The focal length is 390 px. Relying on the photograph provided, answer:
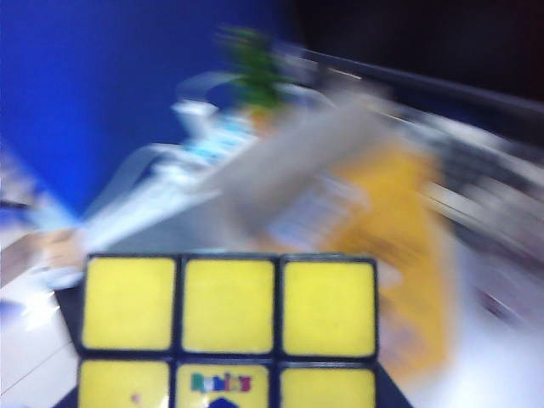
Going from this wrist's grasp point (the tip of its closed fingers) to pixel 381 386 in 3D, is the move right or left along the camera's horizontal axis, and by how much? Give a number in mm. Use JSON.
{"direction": "right", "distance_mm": 31}

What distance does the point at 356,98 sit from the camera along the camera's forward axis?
0.978 feet

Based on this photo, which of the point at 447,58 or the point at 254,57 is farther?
the point at 254,57

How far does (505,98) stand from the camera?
38.9 centimetres

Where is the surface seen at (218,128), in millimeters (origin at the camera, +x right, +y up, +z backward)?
(-121, 152, -794)

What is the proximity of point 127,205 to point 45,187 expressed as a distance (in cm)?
14.0

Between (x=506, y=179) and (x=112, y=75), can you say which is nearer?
(x=506, y=179)

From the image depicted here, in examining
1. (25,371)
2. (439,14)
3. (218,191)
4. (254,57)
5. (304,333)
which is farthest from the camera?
(25,371)

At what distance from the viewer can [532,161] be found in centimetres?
49.0

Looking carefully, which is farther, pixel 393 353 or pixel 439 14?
pixel 439 14

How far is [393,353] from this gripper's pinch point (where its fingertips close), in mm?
289

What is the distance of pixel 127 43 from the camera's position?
636 millimetres

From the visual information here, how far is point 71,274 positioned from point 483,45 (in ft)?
3.43

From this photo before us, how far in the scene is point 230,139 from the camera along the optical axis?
0.77m

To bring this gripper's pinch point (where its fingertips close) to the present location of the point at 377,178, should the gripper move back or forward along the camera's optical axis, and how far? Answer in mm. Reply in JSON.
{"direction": "forward", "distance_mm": 137}

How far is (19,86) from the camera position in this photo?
57.3 cm

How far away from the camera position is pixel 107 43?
618mm

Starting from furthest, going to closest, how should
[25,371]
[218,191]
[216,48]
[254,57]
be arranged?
[25,371]
[216,48]
[254,57]
[218,191]

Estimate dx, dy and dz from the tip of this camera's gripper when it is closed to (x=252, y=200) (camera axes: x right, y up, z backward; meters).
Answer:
(-0.009, 0.039, -0.183)

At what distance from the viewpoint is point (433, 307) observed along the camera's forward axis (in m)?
0.31

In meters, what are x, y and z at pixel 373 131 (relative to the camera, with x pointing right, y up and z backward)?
(0.071, 0.052, -0.284)

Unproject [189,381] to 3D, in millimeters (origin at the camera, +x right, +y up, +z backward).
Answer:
(-16, -34, -74)

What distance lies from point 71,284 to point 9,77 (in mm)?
640

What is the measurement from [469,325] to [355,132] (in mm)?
287

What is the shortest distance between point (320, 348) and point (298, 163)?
0.22 metres

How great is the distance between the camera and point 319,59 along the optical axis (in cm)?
57.2

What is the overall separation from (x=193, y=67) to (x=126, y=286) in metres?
0.71
